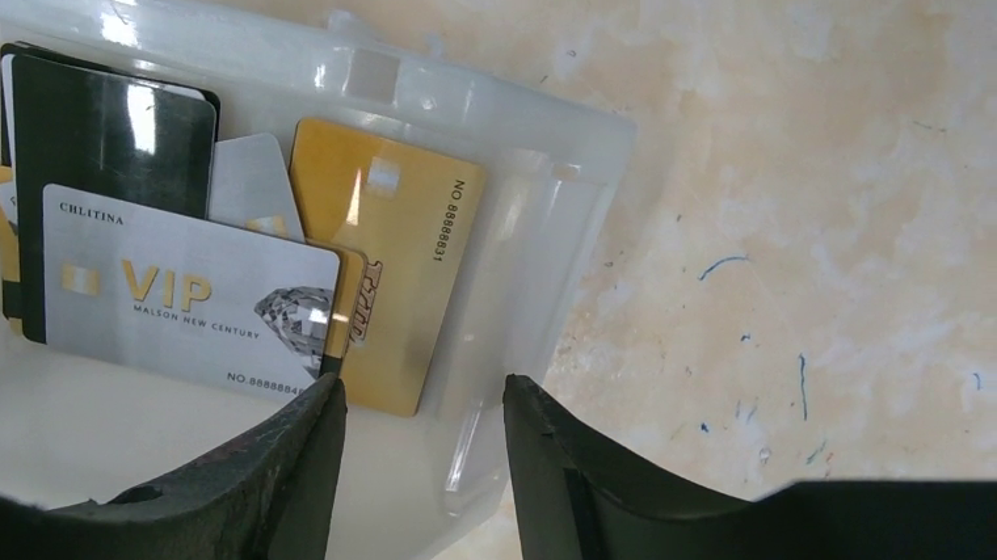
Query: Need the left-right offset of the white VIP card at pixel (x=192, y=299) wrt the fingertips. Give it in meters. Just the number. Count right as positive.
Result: -0.071
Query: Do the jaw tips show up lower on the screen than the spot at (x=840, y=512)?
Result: no
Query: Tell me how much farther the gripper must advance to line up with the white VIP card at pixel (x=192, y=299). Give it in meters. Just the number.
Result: 0.031
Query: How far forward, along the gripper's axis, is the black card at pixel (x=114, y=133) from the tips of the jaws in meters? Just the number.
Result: 0.056
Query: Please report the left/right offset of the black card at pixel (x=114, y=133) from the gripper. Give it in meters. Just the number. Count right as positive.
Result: -0.086
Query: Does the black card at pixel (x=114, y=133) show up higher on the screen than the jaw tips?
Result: yes
